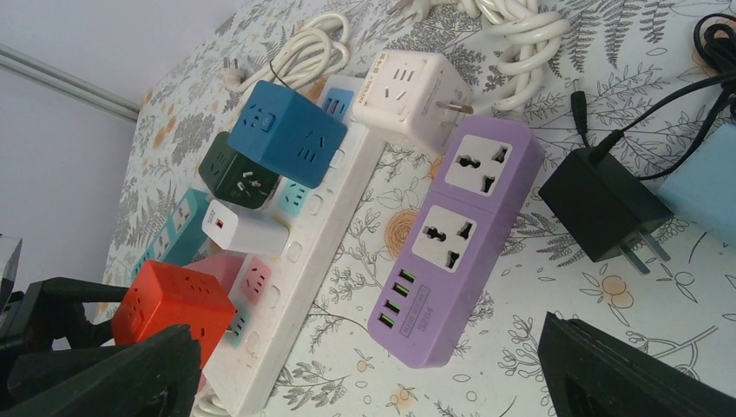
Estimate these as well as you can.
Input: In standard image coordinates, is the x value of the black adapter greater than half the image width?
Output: Yes.
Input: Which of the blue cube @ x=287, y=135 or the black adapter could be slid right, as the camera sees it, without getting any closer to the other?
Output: The black adapter.
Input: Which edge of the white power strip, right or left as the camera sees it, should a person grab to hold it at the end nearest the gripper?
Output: Right.
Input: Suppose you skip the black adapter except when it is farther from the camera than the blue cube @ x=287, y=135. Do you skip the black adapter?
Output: Yes.
